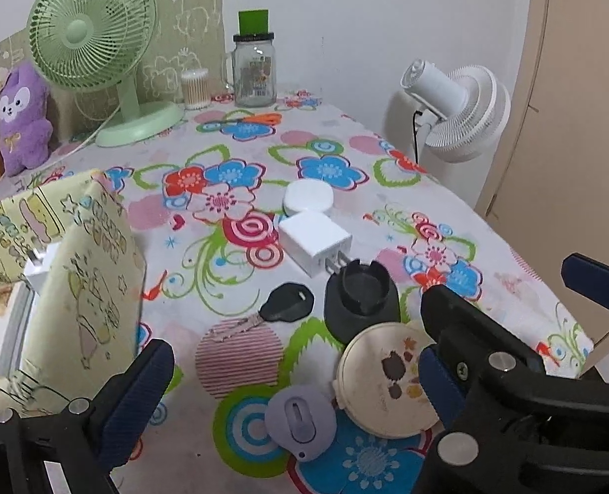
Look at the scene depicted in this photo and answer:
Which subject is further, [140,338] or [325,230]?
[325,230]

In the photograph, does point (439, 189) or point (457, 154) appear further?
point (457, 154)

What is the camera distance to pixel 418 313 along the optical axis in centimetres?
20.7

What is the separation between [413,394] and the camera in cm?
15.4

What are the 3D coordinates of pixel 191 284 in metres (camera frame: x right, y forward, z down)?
(-0.086, 0.222, 0.028)

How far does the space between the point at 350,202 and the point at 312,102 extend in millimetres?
333

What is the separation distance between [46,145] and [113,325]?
52.1 centimetres

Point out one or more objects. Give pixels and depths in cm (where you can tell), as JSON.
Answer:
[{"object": "purple plush", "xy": [21, 113]}, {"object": "green desk fan", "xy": [93, 29]}, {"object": "black round holder", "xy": [359, 301], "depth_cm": 19.8}, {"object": "cream round case", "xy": [384, 386], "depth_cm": 15.7}, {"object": "lilac tag", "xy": [299, 420], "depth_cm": 14.4}, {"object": "white round puck", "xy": [308, 202], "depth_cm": 27.1}]

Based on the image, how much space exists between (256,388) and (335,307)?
77mm

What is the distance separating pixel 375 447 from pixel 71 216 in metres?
0.25

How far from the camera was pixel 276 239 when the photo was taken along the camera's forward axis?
0.26 meters

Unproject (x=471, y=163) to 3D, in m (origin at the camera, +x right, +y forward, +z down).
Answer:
(0.682, 1.085, -0.343)

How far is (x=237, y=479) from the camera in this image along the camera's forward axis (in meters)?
0.12

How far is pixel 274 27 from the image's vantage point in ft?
1.75

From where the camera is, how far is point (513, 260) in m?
0.25

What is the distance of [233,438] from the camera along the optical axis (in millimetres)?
143

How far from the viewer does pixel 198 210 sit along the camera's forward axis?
289 mm

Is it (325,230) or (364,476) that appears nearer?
(364,476)
